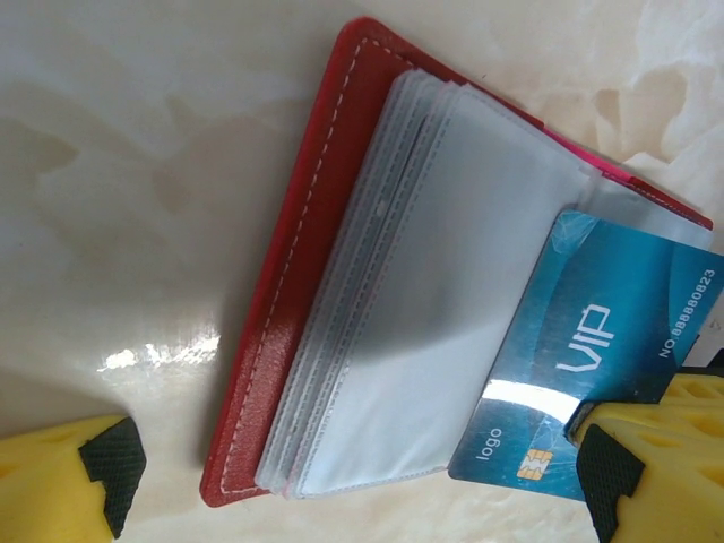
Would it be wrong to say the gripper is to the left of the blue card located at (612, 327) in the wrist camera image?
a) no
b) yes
a) no
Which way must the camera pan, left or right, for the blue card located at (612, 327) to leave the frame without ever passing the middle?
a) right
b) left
b) left
